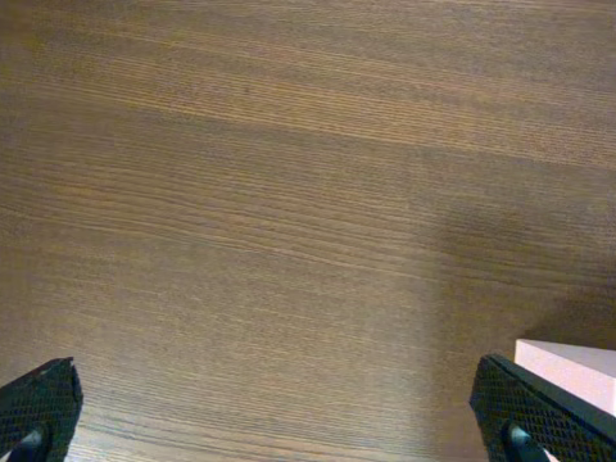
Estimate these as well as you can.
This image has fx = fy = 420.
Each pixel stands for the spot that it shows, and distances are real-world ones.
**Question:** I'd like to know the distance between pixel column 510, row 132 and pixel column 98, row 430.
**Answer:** Best guess: 41.1 cm.

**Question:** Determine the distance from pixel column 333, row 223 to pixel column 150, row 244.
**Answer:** I'd say 15.1 cm.

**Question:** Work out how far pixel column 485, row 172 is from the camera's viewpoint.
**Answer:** It's roughly 33.9 cm from the lens.

